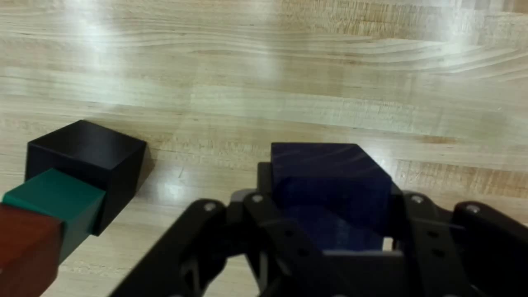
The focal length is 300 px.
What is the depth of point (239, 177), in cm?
30.2
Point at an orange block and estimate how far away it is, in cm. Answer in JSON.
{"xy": [30, 229], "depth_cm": 18.0}
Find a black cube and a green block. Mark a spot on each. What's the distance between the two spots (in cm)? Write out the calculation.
Black cube: at (96, 154), depth ≈ 24.5 cm
Green block: at (54, 195), depth ≈ 21.0 cm
Offset in the image plane ≈ 2.9 cm
Depth offset = 24.5 − 21.0 = 3.5 cm
Total distance = √(offset in the image plane² + depth offset²) = √(2.9² + 3.5²) = 4.5 cm
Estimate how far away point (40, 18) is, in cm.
26.2
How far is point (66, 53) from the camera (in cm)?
27.1
